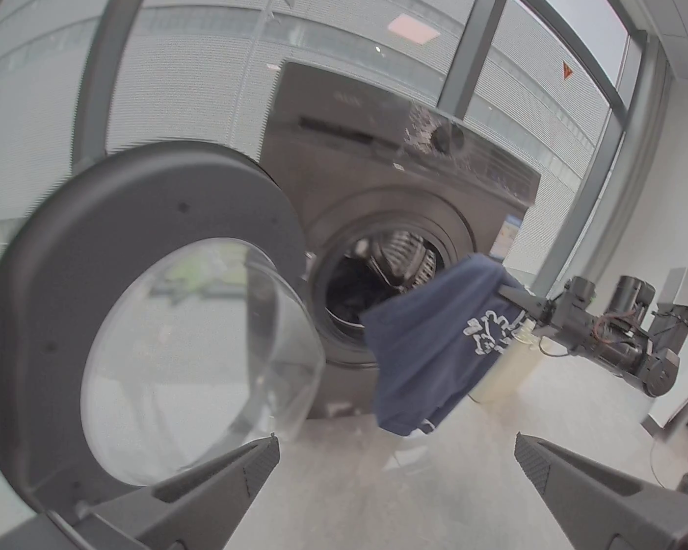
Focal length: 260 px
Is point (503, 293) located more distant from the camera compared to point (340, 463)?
No
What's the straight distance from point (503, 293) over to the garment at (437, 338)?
4.3 inches
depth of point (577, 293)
9.5 inches
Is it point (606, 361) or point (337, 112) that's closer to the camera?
Point (606, 361)
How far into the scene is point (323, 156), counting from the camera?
15.6 inches
